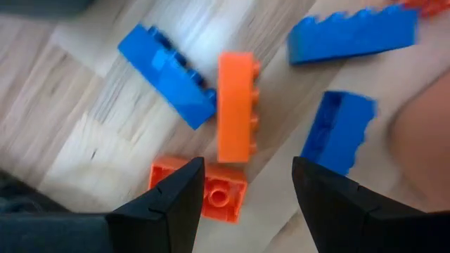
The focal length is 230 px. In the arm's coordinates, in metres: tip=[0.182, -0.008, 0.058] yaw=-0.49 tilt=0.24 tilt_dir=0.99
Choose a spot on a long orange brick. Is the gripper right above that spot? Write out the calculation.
Long orange brick: pixel (235, 106)
Spot straight below the gripper: (243, 155)
Error right in the image ≈ -0.004 m
Error up in the image ≈ 0.029 m
Image right, in the arm's axes = (cos(yaw), sin(yaw)) = (cos(-0.49), sin(-0.49)) = (0.882, -0.471)
Image up, in the arm's axes = (-sin(yaw), cos(yaw)) = (0.471, 0.882)
Move = error right × image right + error up × image up = -0.004 × (0.882, -0.471) + 0.029 × (0.471, 0.882) = (0.010, 0.027) m
New position = tip + move = (0.182, -0.008) + (0.010, 0.027) = (0.192, 0.019) m
Distance to move = √(0.010² + 0.027²) = 0.029 m
Lined up (within 0.02 m)? 0.029 ≥ 0.02, so no
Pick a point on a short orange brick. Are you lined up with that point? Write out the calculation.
Short orange brick: pixel (213, 193)
Spot straight below the gripper: (243, 155)
Error right in the image ≈ -0.019 m
Error up in the image ≈ -0.030 m
Image right, in the arm's axes = (cos(yaw), sin(yaw)) = (cos(-0.49), sin(-0.49)) = (0.882, -0.471)
Image up, in the arm's axes = (-sin(yaw), cos(yaw)) = (0.471, 0.882)
Move = error right × image right + error up × image up = -0.019 × (0.882, -0.471) + (-0.030) × (0.471, 0.882) = (-0.031, -0.018) m
New position = tip + move = (0.182, -0.008) + (-0.031, -0.018) = (0.151, -0.026) m
Distance to move = √((-0.031)² + (-0.018)²) = 0.036 m
Lined up (within 0.02 m)? 0.036 ≥ 0.02, so no
